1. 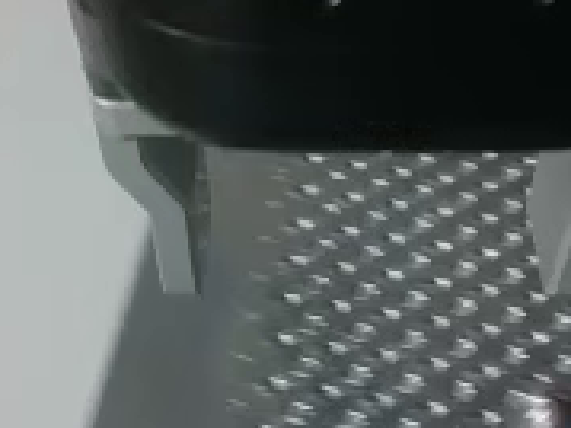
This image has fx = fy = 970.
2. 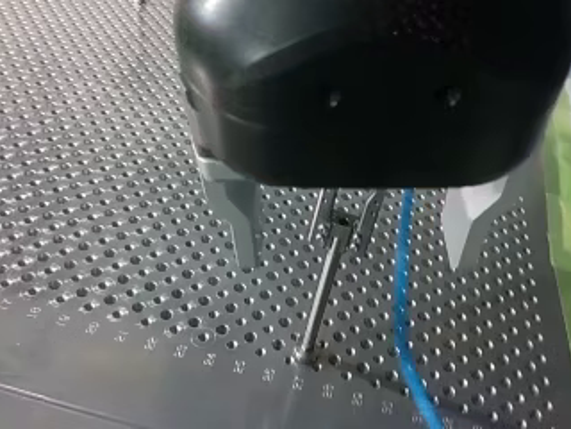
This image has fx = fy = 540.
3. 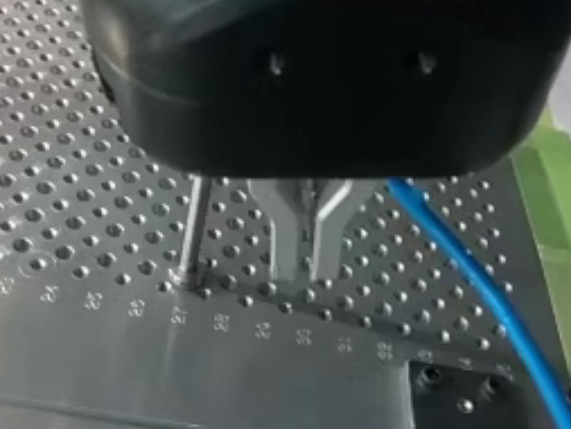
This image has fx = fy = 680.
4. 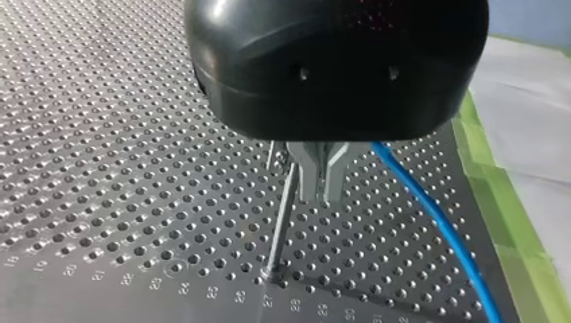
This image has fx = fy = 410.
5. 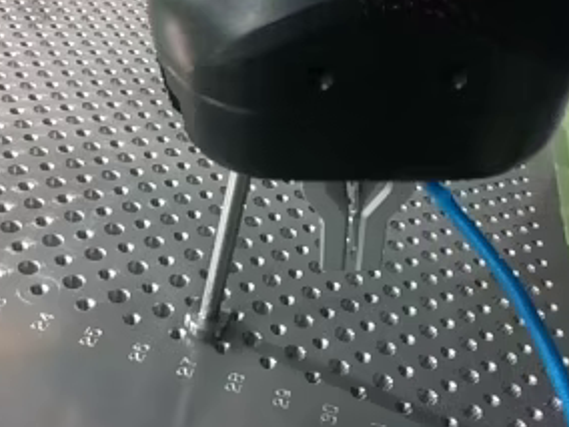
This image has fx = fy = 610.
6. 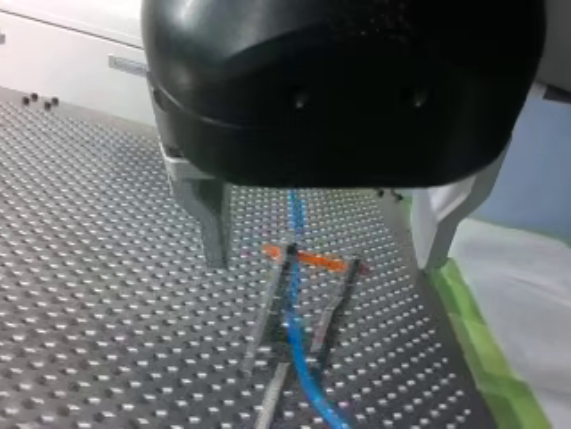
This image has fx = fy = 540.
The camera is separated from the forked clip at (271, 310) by 208 millimeters.
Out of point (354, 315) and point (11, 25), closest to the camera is point (354, 315).
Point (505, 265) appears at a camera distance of 717 millimeters.
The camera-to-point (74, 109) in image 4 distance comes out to 419 millimeters.
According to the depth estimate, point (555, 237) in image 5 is 390 millimeters from the camera.
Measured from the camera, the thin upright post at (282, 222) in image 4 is 271 millimeters away.
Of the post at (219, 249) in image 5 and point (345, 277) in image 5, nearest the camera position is the post at (219, 249) in image 5.
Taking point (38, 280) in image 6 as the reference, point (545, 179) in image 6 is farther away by 633 millimeters.
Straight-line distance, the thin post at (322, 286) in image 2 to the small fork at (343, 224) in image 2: 52 millimeters.
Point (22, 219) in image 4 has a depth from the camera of 311 millimeters.
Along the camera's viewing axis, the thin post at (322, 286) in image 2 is 322 millimeters out.
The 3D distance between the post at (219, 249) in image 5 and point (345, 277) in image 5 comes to 95 millimeters.
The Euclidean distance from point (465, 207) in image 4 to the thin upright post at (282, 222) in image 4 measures 219 millimeters.
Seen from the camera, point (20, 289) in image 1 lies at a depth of 375 millimeters.
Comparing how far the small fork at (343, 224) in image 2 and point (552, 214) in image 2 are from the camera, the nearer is the small fork at (343, 224) in image 2.
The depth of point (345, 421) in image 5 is 239 millimeters.
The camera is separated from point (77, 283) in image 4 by 280 millimeters.
